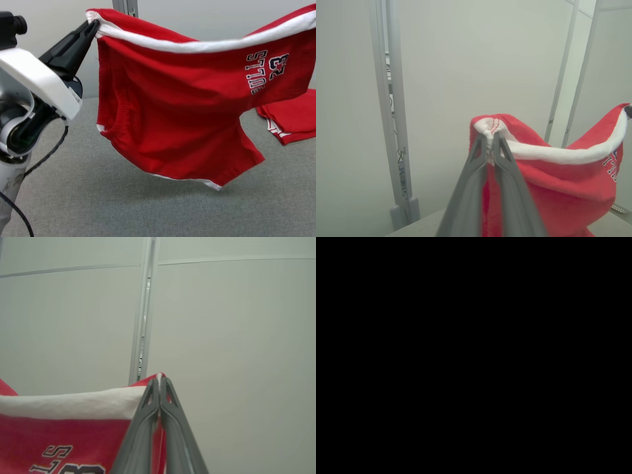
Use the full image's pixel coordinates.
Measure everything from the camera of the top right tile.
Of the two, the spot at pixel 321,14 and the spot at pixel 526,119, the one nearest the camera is the spot at pixel 321,14.
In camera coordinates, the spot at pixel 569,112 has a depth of 108 centimetres.
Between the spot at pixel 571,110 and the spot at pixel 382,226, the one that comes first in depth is the spot at pixel 382,226.
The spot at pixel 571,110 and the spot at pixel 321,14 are 124 centimetres apart.
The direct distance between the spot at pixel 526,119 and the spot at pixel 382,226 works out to 88 centimetres.
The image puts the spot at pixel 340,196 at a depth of 58 centimetres.
